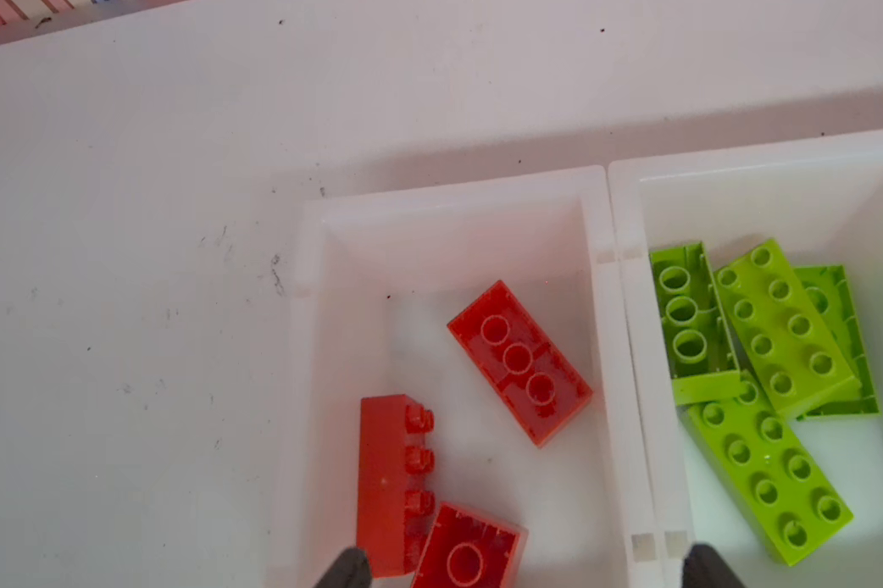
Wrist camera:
Operator: One statement says the lime green lego near (789, 502) is right of the image centre; another says it is left. Which should be accepted, the first or the second?
[1] the second
[2] the first
Robot: 2
Operator: Suppose the red rectangular plastic brick near (496, 329) was accidentally set down in the lime green lego near (789, 502)'s spot. To return it, should it go right or left in this view?
[1] left
[2] right
Robot: 1
